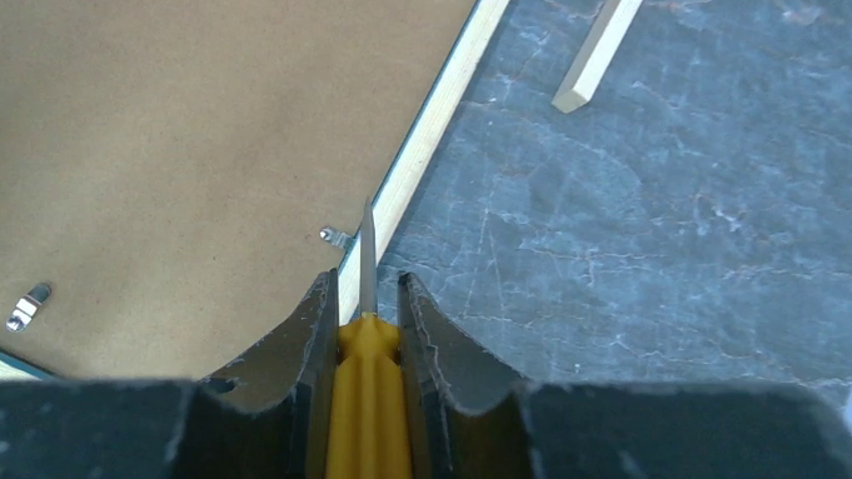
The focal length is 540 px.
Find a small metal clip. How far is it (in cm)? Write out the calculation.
Position in the image: (30, 302)
Opposite edges: (10, 331), (45, 284)
Size in the image = sqrt((45 - 10)^2 + (331 - 284)^2) = 59 px
Real size: about 2.5 cm
Distance from the camera = focal length * real size / size in the image = 540 * 2.5 / 59 = 22.9 cm
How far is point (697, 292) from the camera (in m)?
0.329
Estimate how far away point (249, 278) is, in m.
0.262
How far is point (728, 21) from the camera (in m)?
0.364
